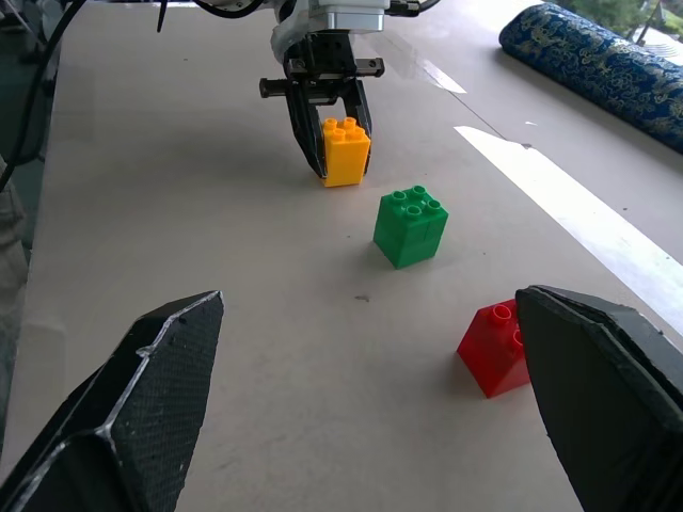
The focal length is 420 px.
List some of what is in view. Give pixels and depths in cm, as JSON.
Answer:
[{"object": "red cube", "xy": [495, 347], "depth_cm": 19.0}]

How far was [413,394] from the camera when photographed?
0.20 metres

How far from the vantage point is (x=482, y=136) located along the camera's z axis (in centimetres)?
38.6

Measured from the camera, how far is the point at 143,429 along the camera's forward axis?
63mm

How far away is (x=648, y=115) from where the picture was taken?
0.39 meters

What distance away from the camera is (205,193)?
29.5 centimetres

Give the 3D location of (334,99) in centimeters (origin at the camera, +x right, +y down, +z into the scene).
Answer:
(-0.1, -12.2, 32.0)

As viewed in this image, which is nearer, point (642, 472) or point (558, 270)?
point (642, 472)

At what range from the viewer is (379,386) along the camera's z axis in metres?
0.20

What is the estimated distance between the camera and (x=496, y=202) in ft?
1.04

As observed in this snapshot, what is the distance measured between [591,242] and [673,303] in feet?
0.20

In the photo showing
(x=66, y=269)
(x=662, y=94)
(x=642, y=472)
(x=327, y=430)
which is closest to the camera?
(x=642, y=472)

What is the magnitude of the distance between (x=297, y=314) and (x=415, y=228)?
3.25 inches

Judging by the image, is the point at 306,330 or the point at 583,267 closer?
the point at 306,330

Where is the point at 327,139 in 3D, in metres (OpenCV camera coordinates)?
(-0.006, -0.081, 0.285)

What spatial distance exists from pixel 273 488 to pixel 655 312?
0.24 meters

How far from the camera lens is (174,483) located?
0.07 metres

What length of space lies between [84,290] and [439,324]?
19.8 centimetres
